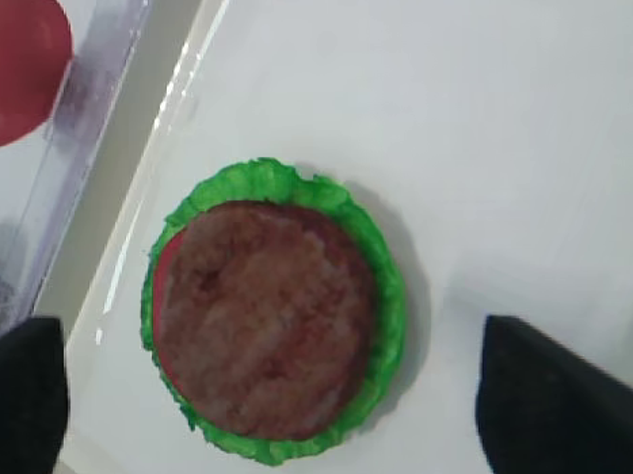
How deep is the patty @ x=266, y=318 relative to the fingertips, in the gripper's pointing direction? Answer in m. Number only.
0.109
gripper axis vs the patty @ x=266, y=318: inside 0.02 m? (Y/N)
N
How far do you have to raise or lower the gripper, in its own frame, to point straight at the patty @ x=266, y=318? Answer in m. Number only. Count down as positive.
0.054
